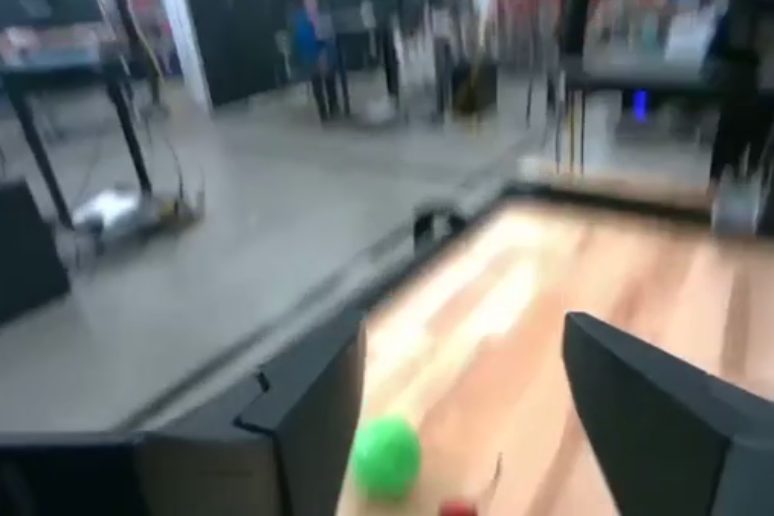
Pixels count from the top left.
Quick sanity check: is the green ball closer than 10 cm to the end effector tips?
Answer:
no
